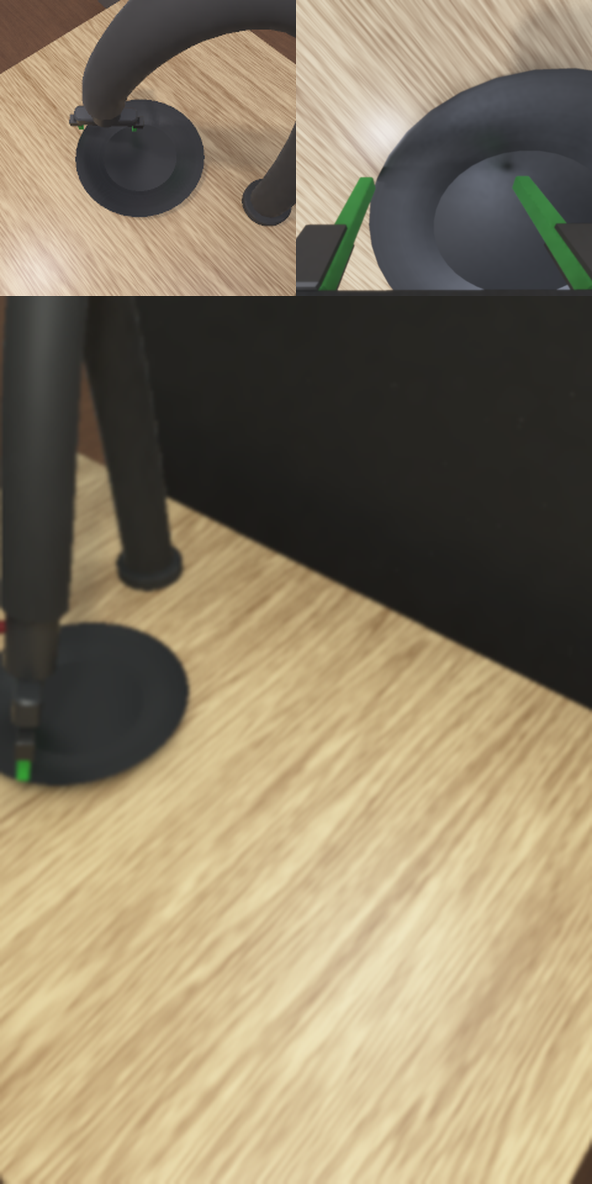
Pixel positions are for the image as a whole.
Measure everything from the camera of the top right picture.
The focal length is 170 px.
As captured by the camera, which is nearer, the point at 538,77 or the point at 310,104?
the point at 538,77

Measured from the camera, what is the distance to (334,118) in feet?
0.43

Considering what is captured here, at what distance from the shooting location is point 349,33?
0.379 feet

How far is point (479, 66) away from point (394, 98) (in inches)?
2.64

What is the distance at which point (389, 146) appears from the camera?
138mm

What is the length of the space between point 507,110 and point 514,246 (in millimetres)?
123

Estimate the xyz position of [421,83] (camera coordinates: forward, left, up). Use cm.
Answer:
(12.5, 1.8, 4.9)

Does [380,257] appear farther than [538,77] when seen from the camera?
Yes

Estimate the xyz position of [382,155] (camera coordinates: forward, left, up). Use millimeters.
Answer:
(140, 55, -6)

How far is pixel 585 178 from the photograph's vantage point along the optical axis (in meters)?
0.14

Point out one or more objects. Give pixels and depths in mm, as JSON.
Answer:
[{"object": "plate", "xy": [472, 170], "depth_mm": 138}]

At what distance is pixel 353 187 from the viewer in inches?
5.84

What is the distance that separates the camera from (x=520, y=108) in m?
0.12

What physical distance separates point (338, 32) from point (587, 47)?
17.3 cm

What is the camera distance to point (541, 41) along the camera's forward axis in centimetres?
11.8

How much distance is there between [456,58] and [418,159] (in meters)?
0.08

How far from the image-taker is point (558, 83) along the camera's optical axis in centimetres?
10.9
